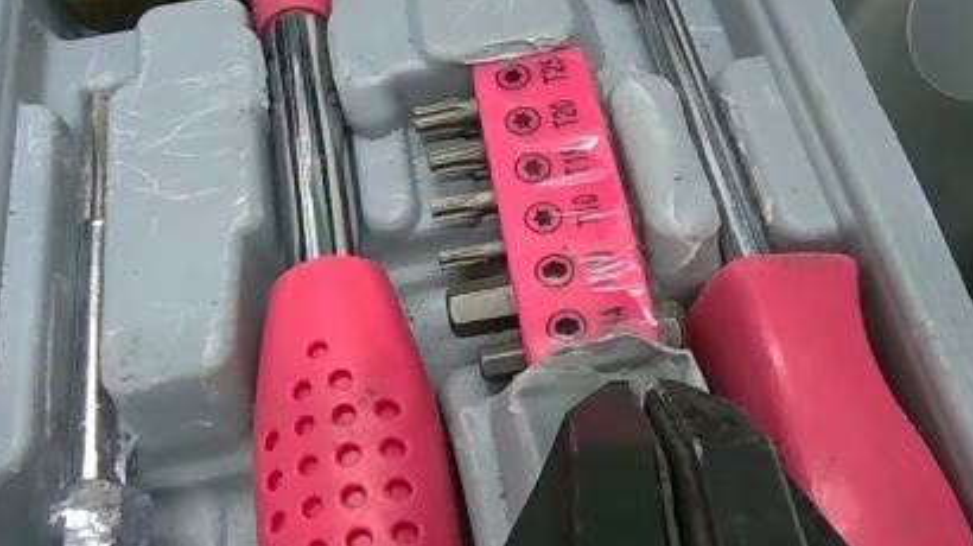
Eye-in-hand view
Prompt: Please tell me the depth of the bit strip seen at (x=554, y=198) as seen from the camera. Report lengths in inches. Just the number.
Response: 4.6

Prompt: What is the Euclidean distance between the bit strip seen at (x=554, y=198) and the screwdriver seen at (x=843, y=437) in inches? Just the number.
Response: 1.8

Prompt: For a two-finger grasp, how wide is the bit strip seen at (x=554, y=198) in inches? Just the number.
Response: 0.6

